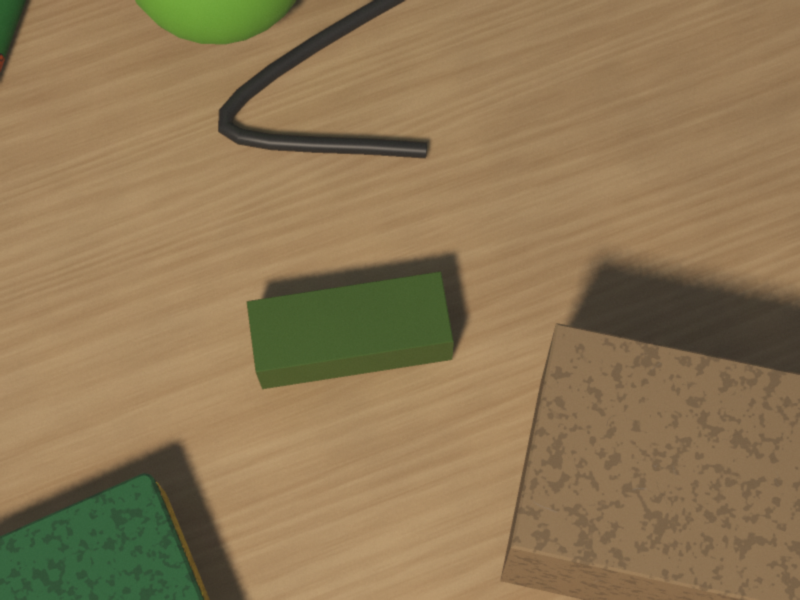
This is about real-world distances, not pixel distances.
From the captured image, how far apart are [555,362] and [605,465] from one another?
1.35 inches

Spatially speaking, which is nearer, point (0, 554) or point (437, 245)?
point (0, 554)

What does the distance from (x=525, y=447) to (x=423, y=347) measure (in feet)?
0.16

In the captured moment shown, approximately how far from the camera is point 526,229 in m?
0.52

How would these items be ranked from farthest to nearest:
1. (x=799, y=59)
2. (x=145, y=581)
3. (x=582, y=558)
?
(x=799, y=59)
(x=145, y=581)
(x=582, y=558)

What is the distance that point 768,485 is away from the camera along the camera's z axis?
16.72 inches

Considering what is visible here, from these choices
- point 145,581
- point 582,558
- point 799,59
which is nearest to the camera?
point 582,558

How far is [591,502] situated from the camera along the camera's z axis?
0.42 m

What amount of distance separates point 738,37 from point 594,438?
0.636 ft

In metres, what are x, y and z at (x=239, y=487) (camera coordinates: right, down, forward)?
(-0.054, 0.063, 0.494)

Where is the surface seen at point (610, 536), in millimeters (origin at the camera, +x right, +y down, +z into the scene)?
(60, 68, 421)

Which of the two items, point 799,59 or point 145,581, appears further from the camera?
point 799,59

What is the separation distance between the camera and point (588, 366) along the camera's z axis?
0.44 m

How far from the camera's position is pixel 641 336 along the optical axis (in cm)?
50.9

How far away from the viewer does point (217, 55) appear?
21.58 inches

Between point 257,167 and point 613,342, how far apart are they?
0.16m

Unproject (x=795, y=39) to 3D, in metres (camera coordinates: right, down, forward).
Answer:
(0.147, -0.097, 0.546)

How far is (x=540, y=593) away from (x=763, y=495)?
91 millimetres

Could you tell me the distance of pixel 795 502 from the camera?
1.387 feet

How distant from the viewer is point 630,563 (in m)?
0.42

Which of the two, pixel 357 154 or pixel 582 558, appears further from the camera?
pixel 357 154

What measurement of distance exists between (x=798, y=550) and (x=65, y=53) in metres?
0.32

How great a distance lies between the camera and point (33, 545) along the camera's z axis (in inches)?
18.15
